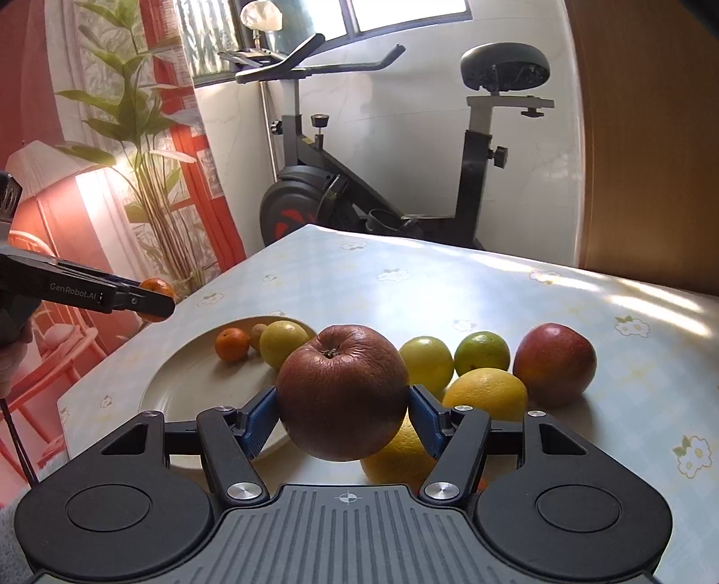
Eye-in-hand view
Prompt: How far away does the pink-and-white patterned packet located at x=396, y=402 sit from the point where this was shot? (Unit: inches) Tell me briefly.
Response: I can't spot any pink-and-white patterned packet.

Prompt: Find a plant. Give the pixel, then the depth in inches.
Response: x=134, y=134, 24.1 in

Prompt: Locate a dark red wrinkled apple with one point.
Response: x=342, y=397

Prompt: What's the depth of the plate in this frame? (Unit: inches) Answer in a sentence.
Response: The distance from the camera to the plate comes out to 12.7 in.

